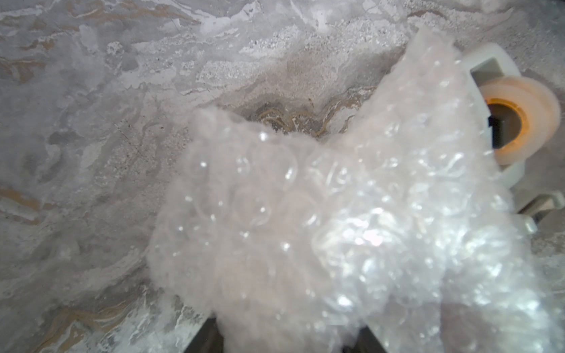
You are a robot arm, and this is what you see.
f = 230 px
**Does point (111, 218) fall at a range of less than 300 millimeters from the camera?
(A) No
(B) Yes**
B

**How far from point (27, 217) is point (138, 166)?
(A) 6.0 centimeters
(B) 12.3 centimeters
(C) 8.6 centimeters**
A

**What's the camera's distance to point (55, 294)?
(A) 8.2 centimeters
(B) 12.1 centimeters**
B

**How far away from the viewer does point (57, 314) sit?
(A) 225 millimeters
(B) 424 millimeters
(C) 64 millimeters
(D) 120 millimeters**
D

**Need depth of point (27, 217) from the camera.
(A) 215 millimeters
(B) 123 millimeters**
B

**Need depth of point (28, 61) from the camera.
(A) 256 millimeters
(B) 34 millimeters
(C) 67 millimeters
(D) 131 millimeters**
D

